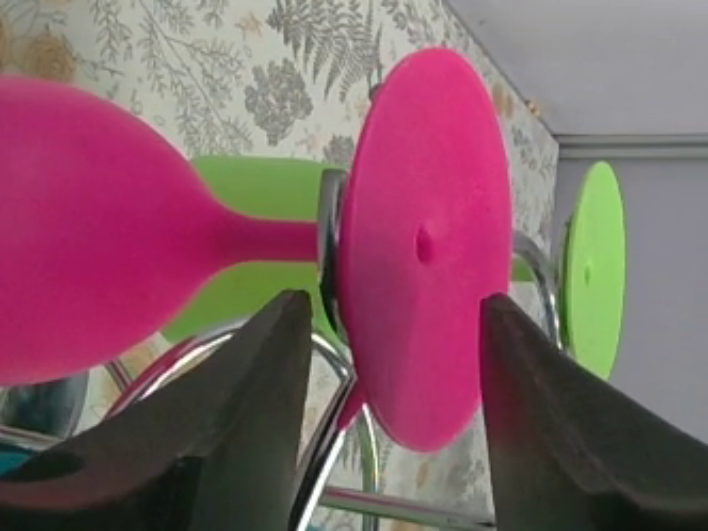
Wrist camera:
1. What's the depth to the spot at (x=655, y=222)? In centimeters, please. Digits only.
109.3
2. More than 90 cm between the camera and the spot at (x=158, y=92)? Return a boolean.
false
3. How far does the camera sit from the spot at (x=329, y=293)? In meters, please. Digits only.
0.129
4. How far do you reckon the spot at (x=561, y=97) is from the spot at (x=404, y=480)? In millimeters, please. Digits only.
528
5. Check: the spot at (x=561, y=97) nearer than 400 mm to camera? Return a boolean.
false
